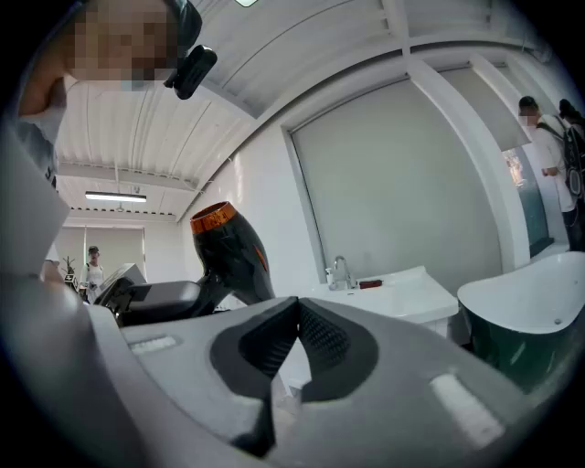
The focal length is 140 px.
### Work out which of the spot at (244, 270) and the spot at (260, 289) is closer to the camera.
The spot at (244, 270)

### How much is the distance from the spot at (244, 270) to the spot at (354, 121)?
Around 169.5 centimeters

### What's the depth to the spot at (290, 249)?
Around 132.3 centimeters

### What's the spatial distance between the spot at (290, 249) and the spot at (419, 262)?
Around 113.2 centimeters

